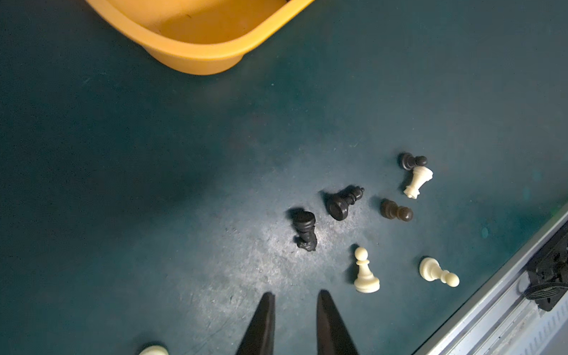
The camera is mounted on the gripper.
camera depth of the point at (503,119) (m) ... 0.255
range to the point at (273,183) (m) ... 0.183
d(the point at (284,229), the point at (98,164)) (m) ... 0.127
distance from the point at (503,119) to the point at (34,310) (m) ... 0.426
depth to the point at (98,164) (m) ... 0.151
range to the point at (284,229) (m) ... 0.187
